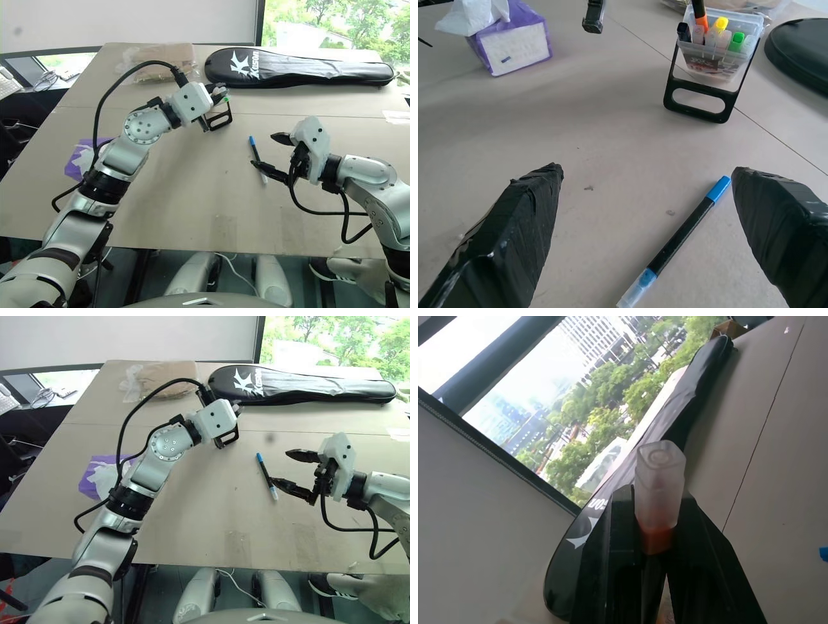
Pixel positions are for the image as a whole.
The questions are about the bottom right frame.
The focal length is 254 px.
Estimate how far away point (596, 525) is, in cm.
6.9
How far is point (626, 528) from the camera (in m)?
0.06
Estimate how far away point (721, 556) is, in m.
0.06
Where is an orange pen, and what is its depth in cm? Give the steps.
Location: (658, 499)
Endpoints: (654, 553), (662, 440)
Apparent size = sqrt((662 - 654)**2 + (553 - 440)**2) = 113 px
Physical size ~ 3.0 cm
Distance = focal length * physical size / apparent size = 254 * 3.0 / 113 = 6.7 cm
